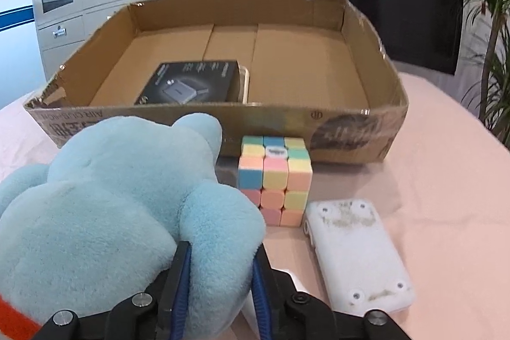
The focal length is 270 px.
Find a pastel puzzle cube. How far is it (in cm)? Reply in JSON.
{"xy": [276, 173], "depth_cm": 19.7}
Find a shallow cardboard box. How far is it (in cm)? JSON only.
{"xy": [323, 84], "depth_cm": 34.6}
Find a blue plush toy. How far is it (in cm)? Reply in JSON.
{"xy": [89, 225], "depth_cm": 9.7}
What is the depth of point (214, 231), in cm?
11.0
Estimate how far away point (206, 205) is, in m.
0.120
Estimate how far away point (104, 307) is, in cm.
8.4
